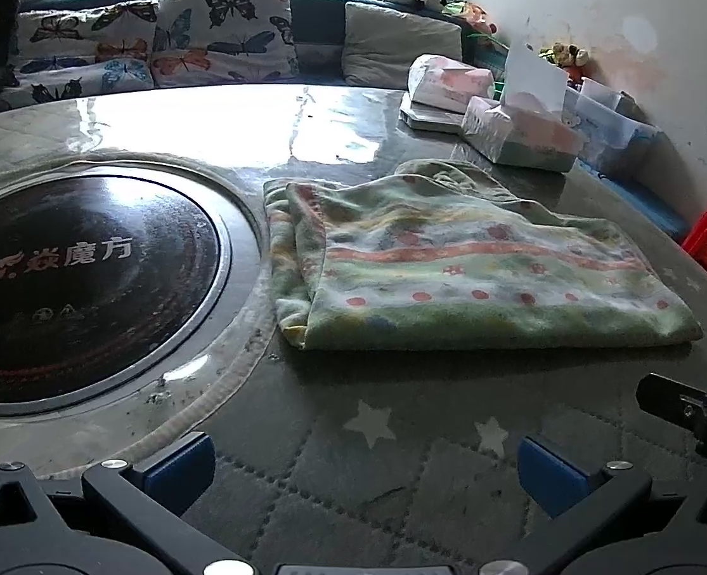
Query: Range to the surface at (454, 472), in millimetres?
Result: ~193 millimetres
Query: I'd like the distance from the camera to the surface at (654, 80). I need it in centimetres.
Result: ~150.0 centimetres
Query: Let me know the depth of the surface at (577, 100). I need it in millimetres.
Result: ~1588 millimetres
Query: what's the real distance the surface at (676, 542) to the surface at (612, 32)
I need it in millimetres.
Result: ~2236 millimetres
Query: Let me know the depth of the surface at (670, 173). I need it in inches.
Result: ~60.1 inches
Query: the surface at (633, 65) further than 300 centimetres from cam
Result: no
